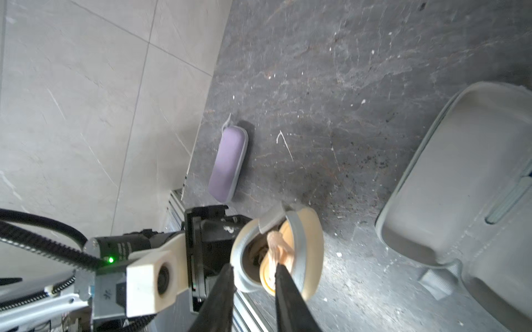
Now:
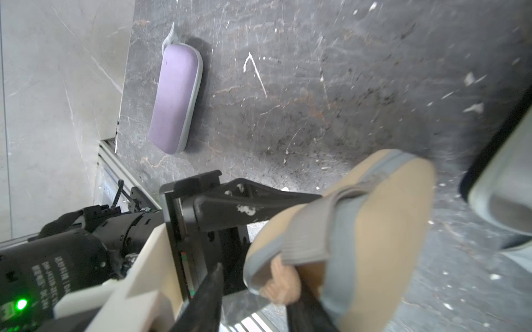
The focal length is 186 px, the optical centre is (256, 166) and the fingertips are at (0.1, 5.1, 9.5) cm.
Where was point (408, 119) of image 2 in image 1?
[400, 179]
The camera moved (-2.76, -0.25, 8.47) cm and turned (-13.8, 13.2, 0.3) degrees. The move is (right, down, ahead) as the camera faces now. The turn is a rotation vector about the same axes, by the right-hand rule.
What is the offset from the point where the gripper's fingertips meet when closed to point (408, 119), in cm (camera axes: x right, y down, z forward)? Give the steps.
Same point in image 1: (400, 179)
Lens distortion: small
With the camera's turn undone = (400, 179) rotated by (13.8, -13.2, -0.3) degrees = (342, 134)
Parallax in x = 342 - 408 = -66 px
Pixels from centre = 342 - 256 = 86 px
Depth = (focal length * move right - pixels from centre * move ahead) / parallax = (186 * (-2.76) - 86 * 8.47) / (-66) = (-513.36 - 728.42) / (-66) = -1241.78 / (-66) = 18.8 cm
Right of the camera ≈ 15.4 cm
Down from the camera ≈ -4.4 cm
Offset = (right, down, depth) - fingertips = (15.4, -4.4, 18.8) - (0.1, 5.1, 9.5) = (15.3, -9.5, 9.3) cm
If I closed now, would that point be between the fingertips? no
